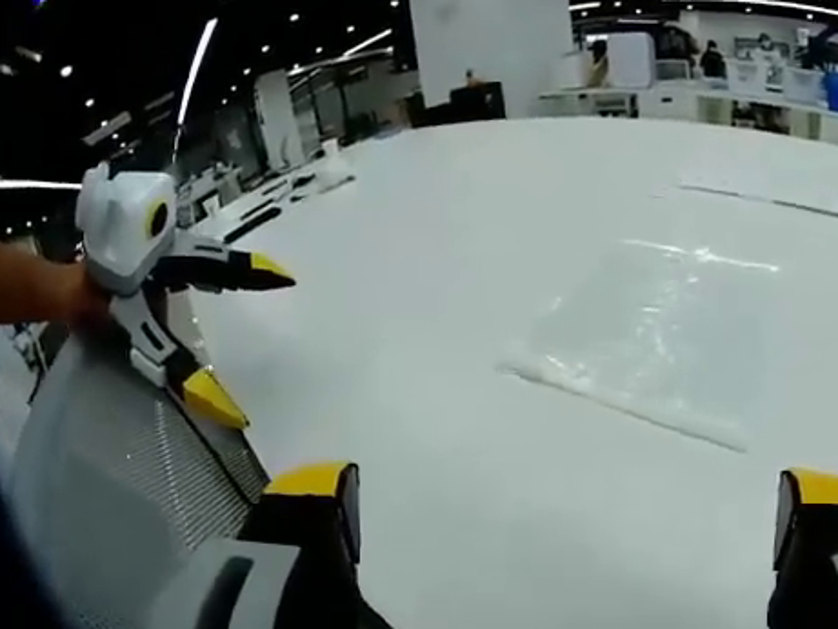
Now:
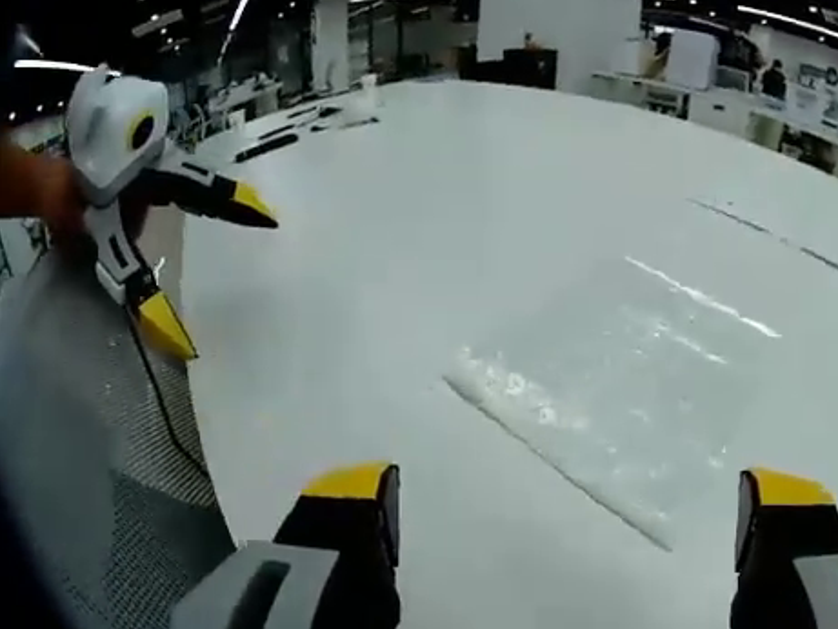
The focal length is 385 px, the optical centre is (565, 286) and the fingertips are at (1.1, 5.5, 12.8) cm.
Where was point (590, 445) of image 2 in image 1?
[647, 389]
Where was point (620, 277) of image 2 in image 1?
[626, 258]
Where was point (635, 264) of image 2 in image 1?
[633, 244]
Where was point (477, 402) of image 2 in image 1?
[539, 379]
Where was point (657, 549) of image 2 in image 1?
[730, 453]
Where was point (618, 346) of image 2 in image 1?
[643, 310]
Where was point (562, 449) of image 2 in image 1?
[625, 398]
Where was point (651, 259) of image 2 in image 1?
[645, 235]
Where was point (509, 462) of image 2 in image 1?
[584, 418]
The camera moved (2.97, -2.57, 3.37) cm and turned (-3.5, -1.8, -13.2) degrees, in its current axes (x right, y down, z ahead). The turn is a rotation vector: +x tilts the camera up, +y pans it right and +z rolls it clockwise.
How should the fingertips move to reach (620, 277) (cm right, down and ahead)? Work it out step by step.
In image 1: (626, 258)
Lens distortion: small
Corrected for the turn = (626, 258) rotated by (3.5, 1.8, 13.2) degrees = (646, 250)
Disparity in y = 250 - 277 = -27 px
Pixels from centre = 250 - 286 = -36 px
Depth = (focal length * move down - pixels from centre * move ahead) / disparity = (385 * (-2.57) - (-36) * 3.37) / (-27) = (-989.45 - (-121.32)) / (-27) = -868.13 / (-27) = 32.2 cm
Right of the camera = (x - centre x) * depth / focal length = (620 - 565) * 32.2 / 385 = 4.6 cm
Down from the camera = (y - centre y) * depth / focal length = (277 - 286) * 32.2 / 385 = -0.8 cm
From the fingertips = (right, down, depth) - fingertips = (4.6, -0.8, 32.2) - (1.1, 5.5, 12.8) = (3.5, -6.3, 19.4) cm
Between the fingers? no
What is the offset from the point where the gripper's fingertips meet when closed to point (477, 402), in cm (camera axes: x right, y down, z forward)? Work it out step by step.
In image 1: (539, 379)
Lens distortion: small
Corrected for the turn = (539, 379) rotated by (3.5, 1.8, 13.2) degrees = (534, 348)
Disparity in x = 534 - 477 = 57 px
Pixels from centre = 534 - 565 = -31 px
Depth = (focal length * move right - pixels from centre * move ahead) / disparity = (385 * 2.97 - (-31) * 3.37) / 57 = (1143.45 - (-104.47)) / 57 = 1247.92 / 57 = 21.9 cm
Right of the camera: about -5.2 cm
Down from the camera: about 7.0 cm
From the fingertips = (right, down, depth) - fingertips = (-5.2, 7.0, 21.9) - (1.1, 5.5, 12.8) = (-6.3, 1.5, 9.1) cm
Between the fingers? no
